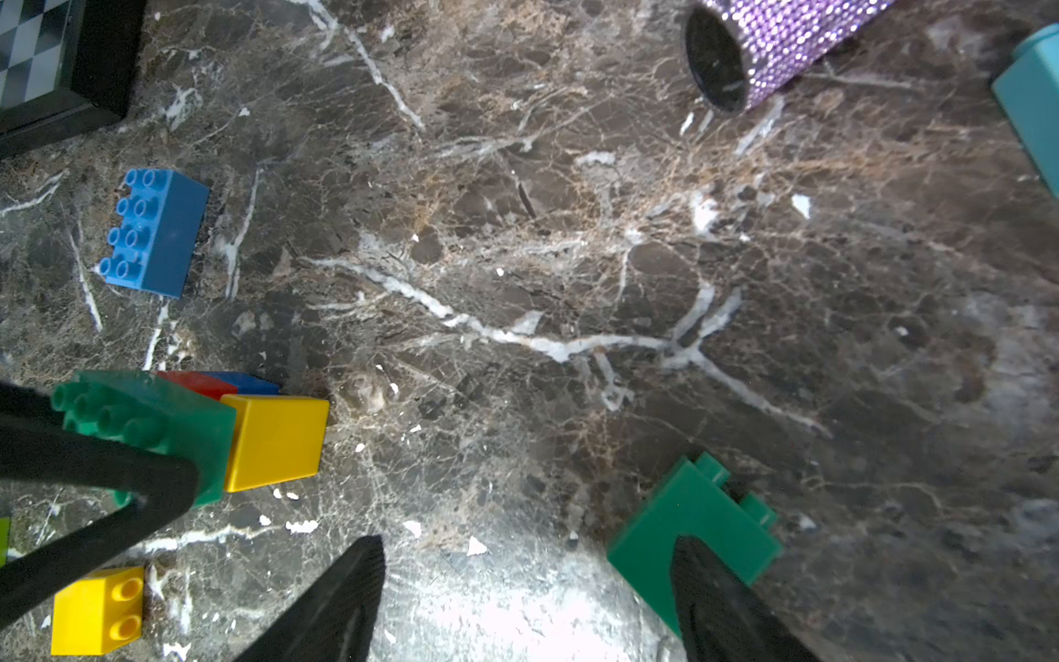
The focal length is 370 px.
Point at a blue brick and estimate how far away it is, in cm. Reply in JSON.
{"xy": [163, 208], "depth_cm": 20.2}
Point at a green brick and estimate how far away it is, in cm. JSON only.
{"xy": [689, 506], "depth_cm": 11.1}
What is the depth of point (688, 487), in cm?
11.2
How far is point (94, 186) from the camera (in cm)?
26.0
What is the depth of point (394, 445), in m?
0.161
